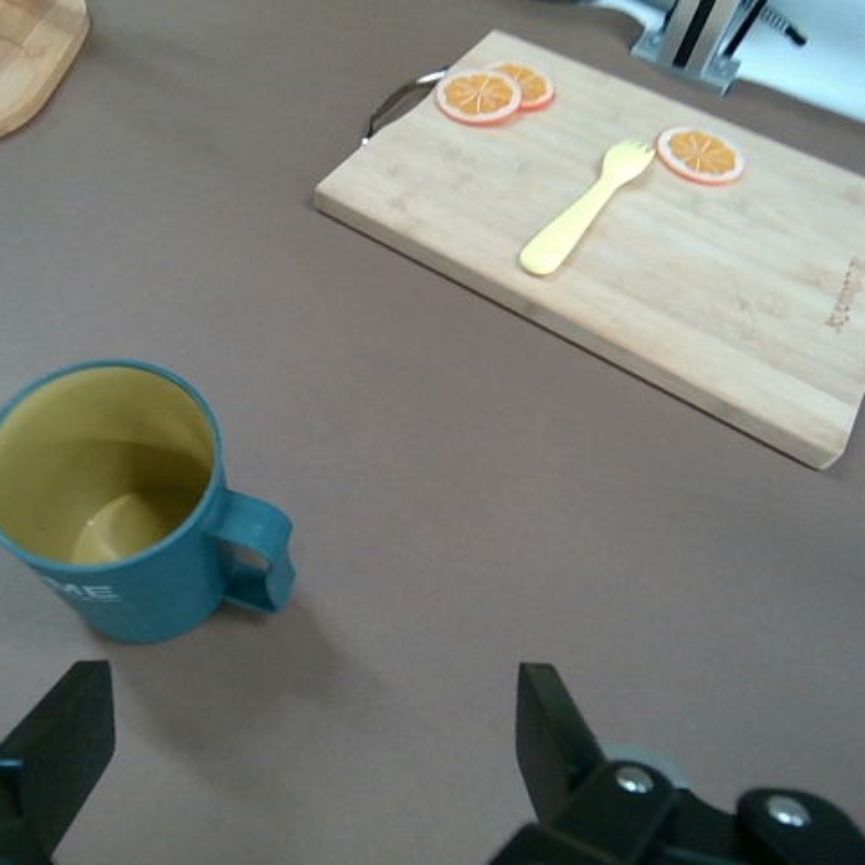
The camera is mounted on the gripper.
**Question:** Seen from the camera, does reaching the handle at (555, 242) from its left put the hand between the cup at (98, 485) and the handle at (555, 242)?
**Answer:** Yes

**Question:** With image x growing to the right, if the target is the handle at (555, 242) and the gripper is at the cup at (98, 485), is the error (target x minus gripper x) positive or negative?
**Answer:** Positive

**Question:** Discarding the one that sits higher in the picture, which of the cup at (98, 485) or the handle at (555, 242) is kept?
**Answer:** The cup

